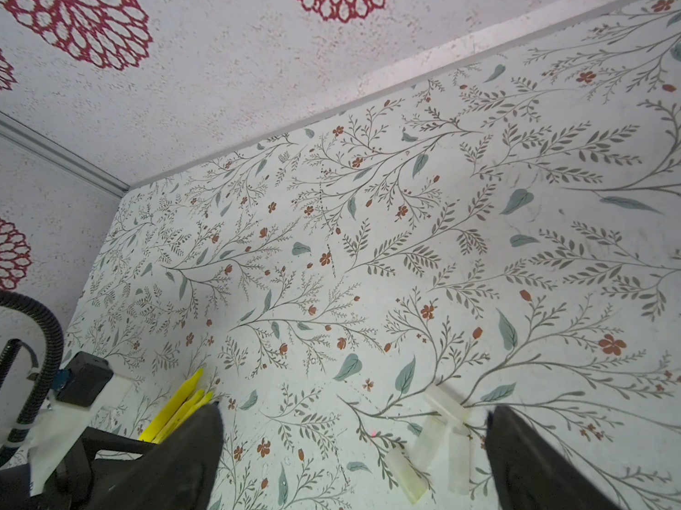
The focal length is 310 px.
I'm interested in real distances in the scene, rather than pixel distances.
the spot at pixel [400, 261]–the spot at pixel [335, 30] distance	317 mm.
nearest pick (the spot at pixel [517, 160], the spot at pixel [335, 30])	The spot at pixel [517, 160].
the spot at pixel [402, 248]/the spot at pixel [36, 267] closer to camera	The spot at pixel [402, 248].
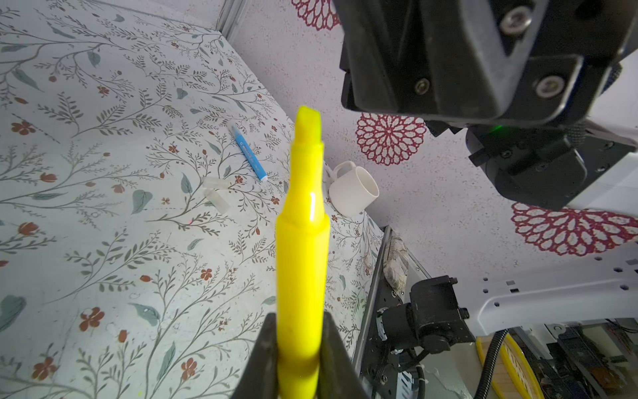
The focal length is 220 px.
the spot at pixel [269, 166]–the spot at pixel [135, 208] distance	235 mm.
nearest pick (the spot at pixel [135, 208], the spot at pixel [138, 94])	The spot at pixel [135, 208].
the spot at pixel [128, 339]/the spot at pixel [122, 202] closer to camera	The spot at pixel [128, 339].
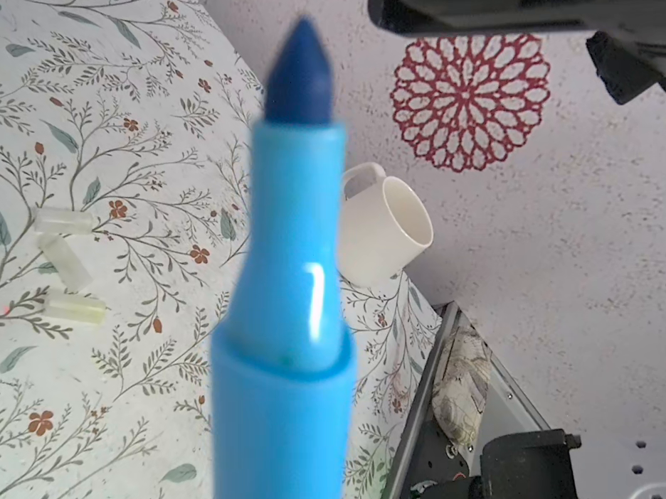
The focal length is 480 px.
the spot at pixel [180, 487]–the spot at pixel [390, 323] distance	309 mm.
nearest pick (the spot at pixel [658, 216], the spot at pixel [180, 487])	The spot at pixel [180, 487].
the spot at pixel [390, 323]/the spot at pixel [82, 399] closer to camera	The spot at pixel [82, 399].
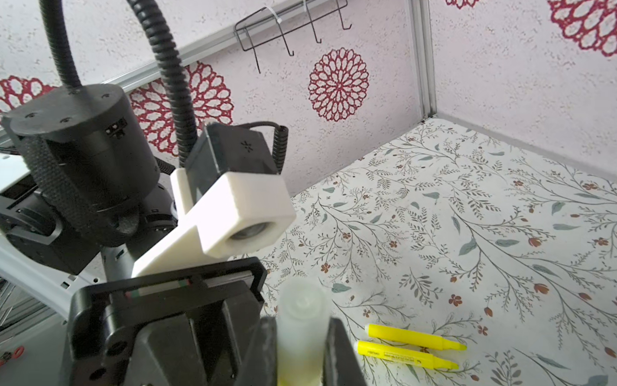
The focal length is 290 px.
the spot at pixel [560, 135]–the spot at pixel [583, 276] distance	290 mm.
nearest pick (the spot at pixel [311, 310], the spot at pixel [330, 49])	The spot at pixel [311, 310].
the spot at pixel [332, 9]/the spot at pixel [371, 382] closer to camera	The spot at pixel [371, 382].
